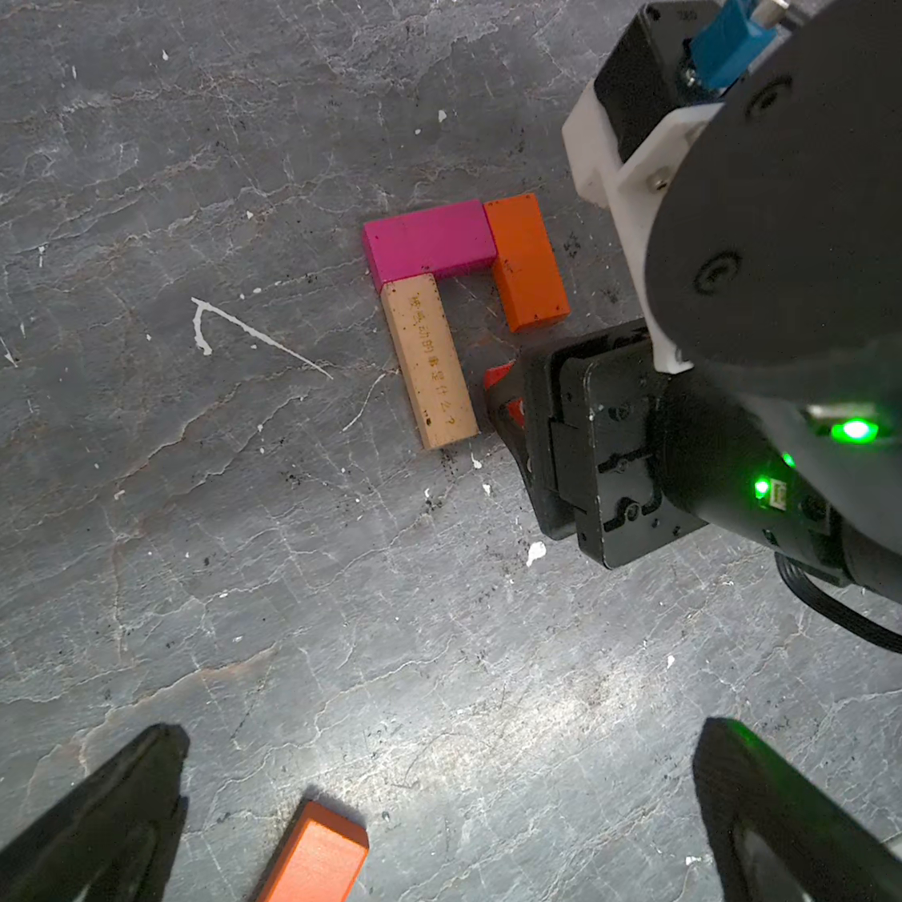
Want to know: the magenta block near (437, 242) or the orange block near (309, 885), nearer the gripper tips?
the orange block
